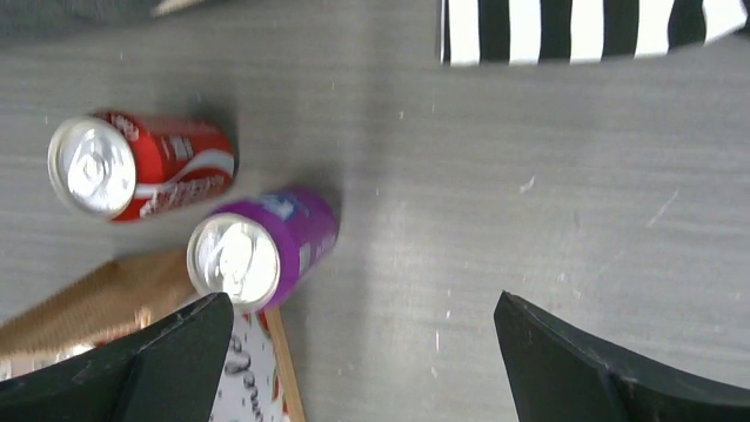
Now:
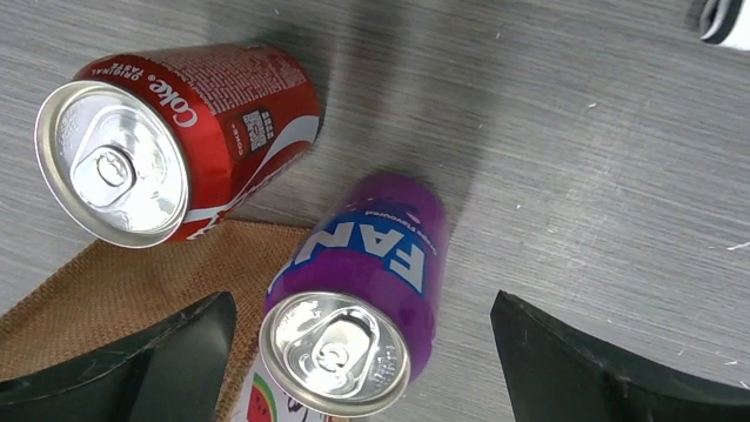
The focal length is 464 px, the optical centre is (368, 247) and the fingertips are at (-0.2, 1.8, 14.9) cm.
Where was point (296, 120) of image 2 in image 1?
[211, 150]
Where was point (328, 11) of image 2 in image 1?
[232, 94]
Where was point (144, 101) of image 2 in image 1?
[111, 128]
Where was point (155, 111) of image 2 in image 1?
[118, 133]
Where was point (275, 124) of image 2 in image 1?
[194, 147]
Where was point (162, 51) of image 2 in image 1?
[125, 111]
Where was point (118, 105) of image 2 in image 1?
[97, 132]
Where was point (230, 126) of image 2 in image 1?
[161, 139]
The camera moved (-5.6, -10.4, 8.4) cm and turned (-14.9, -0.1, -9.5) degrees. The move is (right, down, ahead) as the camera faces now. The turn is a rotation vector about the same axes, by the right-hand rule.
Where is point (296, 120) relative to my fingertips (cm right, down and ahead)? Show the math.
Same point in image 1: (211, 150)
Lens distortion: small
With the camera's turn undone = (211, 150) rotated by (14.9, 0.1, 9.5) degrees = (226, -14)
Disparity in y = -14 - 120 = -134 px
Pixels from centre = -14 - 247 = -261 px
Depth = (focal length * move down - pixels from centre * move ahead) / disparity = (464 * (-10.4) - (-261) * 8.4) / (-134) = (-4825.6 - (-2192.4)) / (-134) = -2633.2 / (-134) = 19.7 cm
Right of the camera = (x - centre x) * depth / focal length = (296 - 368) * 19.7 / 464 = -3.1 cm
Down from the camera = (y - centre y) * depth / focal length = (120 - 247) * 19.7 / 464 = -5.4 cm
Offset = (right, down, depth) - fingertips = (-3.1, -5.4, 19.7) - (-0.2, 1.8, 14.9) = (-2.9, -7.2, 4.8) cm
If I closed now, would that point be between the fingertips? no
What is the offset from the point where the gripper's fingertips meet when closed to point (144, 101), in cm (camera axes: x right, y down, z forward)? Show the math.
Same point in image 1: (111, 128)
Lens distortion: small
With the camera's turn undone = (111, 128) rotated by (14.9, 0.1, 9.5) degrees = (117, -61)
Disparity in y = -61 - 101 = -162 px
Pixels from centre = -61 - 247 = -308 px
Depth = (focal length * move down - pixels from centre * move ahead) / disparity = (464 * (-10.4) - (-308) * 8.4) / (-162) = (-4825.6 - (-2587.2)) / (-162) = -2238.4 / (-162) = 13.8 cm
Right of the camera = (x - centre x) * depth / focal length = (144 - 368) * 13.8 / 464 = -6.7 cm
Down from the camera = (y - centre y) * depth / focal length = (101 - 247) * 13.8 / 464 = -4.3 cm
Offset = (right, down, depth) - fingertips = (-6.7, -4.3, 13.8) - (-0.2, 1.8, 14.9) = (-6.5, -6.1, -1.1) cm
If I closed now, would that point be between the fingertips? no
